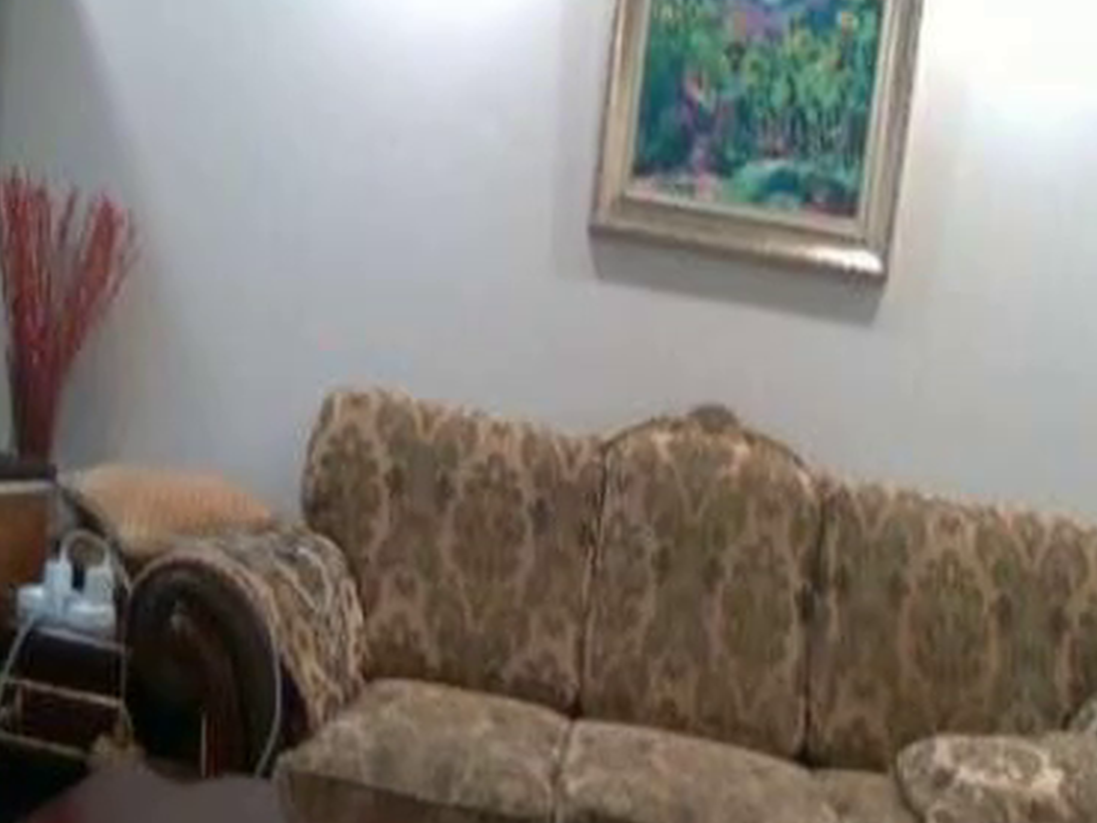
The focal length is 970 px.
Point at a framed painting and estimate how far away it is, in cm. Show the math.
Location: (762, 57)
Edge pixels: (612, 67), (909, 109)
Span in pixels = √((909 − 612)² + (109 − 67)²) = 300 px
Real span ≈ 78.3 cm
Distance = focal length × real span / span in pixels = 970 × 78.3 / 300 = 253.2 cm
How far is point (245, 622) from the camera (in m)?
1.84
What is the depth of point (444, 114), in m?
2.66
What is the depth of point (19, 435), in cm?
260.5
